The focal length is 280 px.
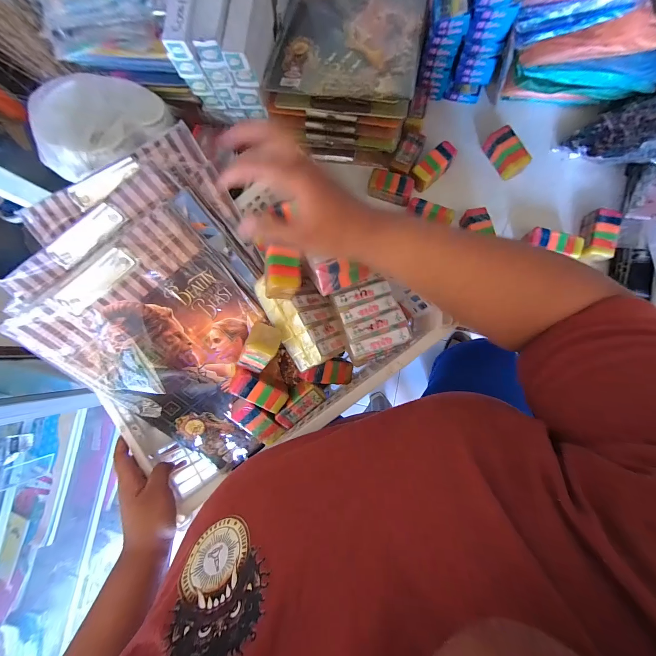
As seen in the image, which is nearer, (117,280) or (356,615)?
(356,615)

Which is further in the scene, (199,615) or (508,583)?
(199,615)

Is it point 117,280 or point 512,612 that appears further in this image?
point 117,280

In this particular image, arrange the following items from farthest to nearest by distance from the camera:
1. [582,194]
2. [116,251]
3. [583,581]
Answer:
1. [582,194]
2. [116,251]
3. [583,581]

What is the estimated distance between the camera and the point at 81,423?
820 mm

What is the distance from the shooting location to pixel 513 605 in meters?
0.126

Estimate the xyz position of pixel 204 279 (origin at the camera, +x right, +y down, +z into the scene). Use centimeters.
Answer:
(-15.9, -6.3, 35.9)

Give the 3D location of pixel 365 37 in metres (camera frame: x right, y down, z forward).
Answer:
(0.063, -0.490, 0.470)

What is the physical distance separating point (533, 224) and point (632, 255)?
5.77 inches

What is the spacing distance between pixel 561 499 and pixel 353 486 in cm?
12.0

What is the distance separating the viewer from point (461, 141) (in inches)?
20.86

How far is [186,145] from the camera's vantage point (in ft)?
1.146

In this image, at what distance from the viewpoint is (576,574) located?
12.1cm

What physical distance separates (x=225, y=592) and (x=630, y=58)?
833 mm

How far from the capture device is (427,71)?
50.1 centimetres

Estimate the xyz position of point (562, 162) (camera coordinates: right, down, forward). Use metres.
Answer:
(0.433, -0.306, 0.515)

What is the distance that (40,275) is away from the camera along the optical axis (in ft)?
1.101

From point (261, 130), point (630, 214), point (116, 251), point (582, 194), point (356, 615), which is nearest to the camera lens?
point (356, 615)

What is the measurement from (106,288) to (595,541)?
17.92 inches

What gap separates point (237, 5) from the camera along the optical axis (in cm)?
39.5

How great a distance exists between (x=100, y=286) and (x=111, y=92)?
1.412ft

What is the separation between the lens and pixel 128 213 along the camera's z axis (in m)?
0.333
